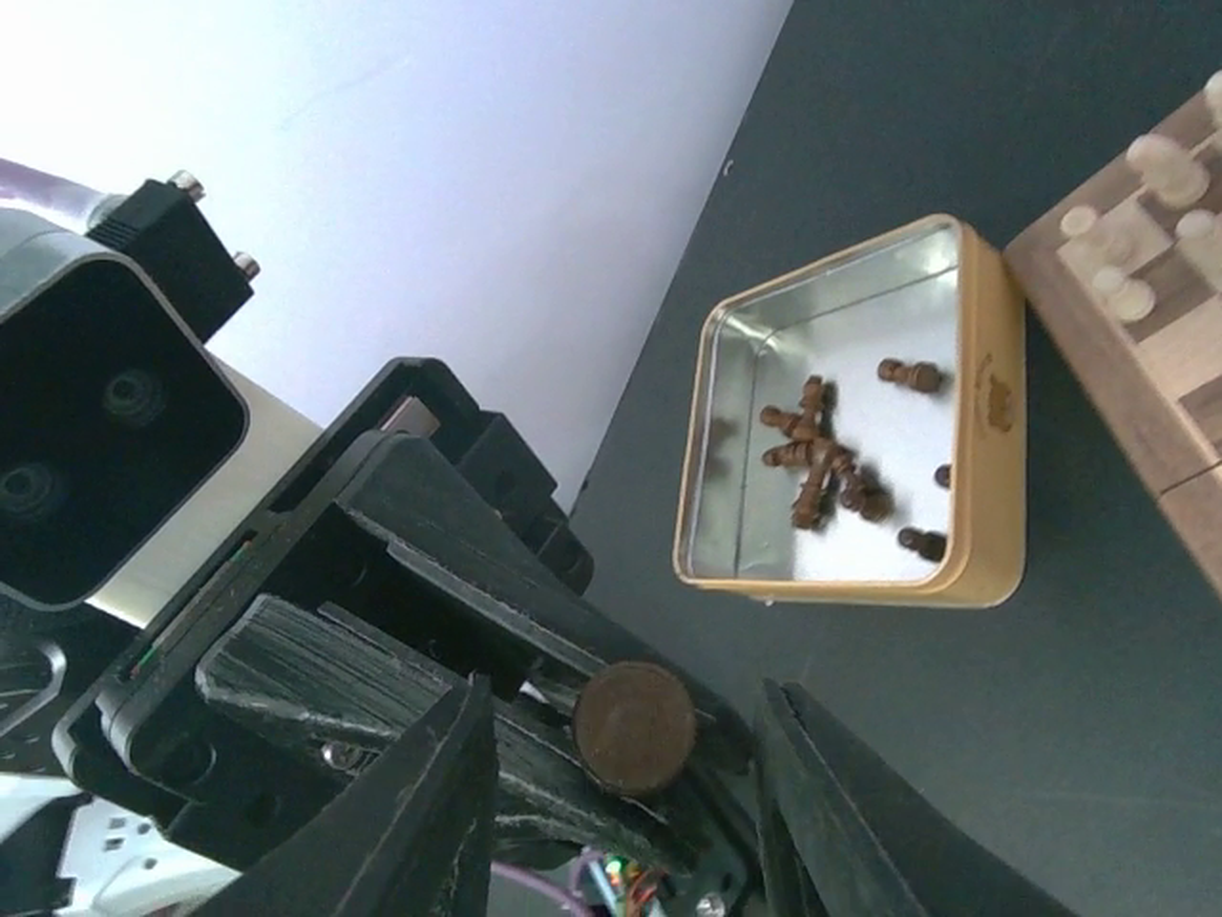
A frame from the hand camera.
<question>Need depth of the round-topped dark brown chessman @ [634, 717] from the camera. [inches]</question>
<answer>Somewhere near 4 in.</answer>
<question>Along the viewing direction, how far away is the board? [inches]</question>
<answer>Looks like 11 in.</answer>
